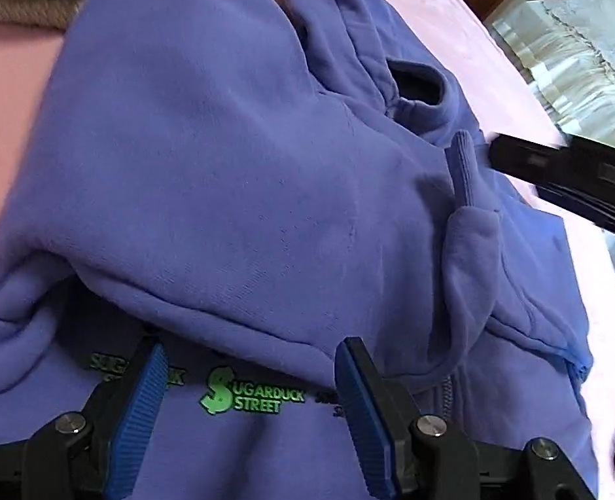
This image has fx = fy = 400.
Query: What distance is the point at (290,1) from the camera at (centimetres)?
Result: Along the camera's viewing axis, the point at (290,1) is 30.1 centimetres out.
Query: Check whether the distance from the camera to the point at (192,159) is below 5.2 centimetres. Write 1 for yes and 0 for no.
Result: 0
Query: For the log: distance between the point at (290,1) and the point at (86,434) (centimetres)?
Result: A string stretched from the point at (290,1) to the point at (86,434) would measure 34.5 centimetres.
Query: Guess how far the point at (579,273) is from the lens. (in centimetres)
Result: From the lens, the point at (579,273) is about 47.4 centimetres away.
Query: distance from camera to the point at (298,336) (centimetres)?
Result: The point at (298,336) sits 13.5 centimetres from the camera.
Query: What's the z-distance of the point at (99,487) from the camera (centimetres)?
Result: The distance from the camera to the point at (99,487) is 5.6 centimetres.
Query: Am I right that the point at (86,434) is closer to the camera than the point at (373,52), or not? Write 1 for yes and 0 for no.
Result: 1
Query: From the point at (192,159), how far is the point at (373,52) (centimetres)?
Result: The point at (192,159) and the point at (373,52) sit about 25.5 centimetres from each other.
